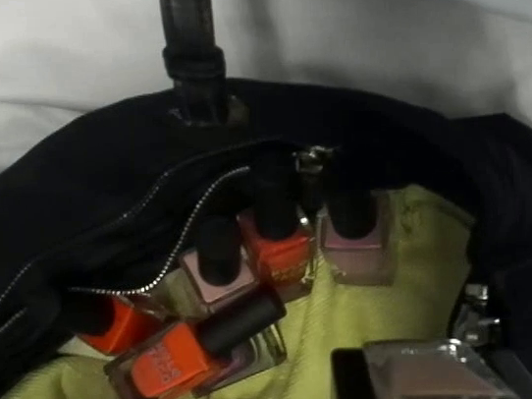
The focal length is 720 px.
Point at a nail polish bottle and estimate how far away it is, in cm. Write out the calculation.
Pixel: (180, 359)
Edges: (117, 392), (282, 303)
Size in the image = √((282 - 117)² + (392 - 303)²) = 187 px
Actual size ≈ 7.7 cm
Depth = focal length × actual size / size in the image = 720 × 7.7 / 187 = 29.6 cm
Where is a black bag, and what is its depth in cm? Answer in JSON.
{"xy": [71, 224], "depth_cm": 26.4}
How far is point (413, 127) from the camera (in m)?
0.23
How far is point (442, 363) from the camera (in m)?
0.17
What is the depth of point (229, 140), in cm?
24.8
